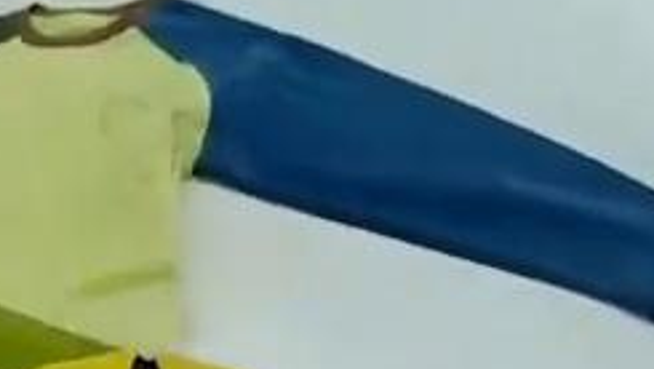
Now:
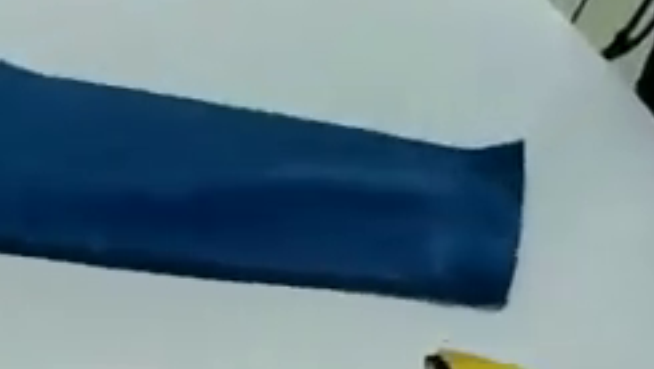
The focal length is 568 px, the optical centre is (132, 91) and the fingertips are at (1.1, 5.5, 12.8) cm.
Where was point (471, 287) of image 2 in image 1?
out of view
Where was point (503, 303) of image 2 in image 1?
out of view
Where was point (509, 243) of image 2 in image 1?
out of view
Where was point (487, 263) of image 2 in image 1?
out of view
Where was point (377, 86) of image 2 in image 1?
[580, 104]
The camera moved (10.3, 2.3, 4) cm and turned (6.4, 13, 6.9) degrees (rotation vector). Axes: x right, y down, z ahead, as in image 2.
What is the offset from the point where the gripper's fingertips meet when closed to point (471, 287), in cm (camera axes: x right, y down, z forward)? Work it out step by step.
In image 1: out of view, so can't triangulate
Depth ≈ 17.8 cm
Right of the camera ≈ 12.8 cm
Down from the camera ≈ 7.4 cm
Offset = (right, down, depth) − fingertips = (12.8, 7.4, 17.8) − (1.1, 5.5, 12.8) = (11.7, 1.9, 5.0) cm
Would closing now pinch that exact spot? no
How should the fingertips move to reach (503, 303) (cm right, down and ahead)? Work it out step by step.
In image 1: out of view, so can't triangulate
Depth ≈ 16.9 cm
Right of the camera ≈ 13.9 cm
Down from the camera ≈ 7.9 cm
Offset = (right, down, depth) − fingertips = (13.9, 7.9, 16.9) − (1.1, 5.5, 12.8) = (12.8, 2.4, 4.1) cm
Would closing now pinch that exact spot? no
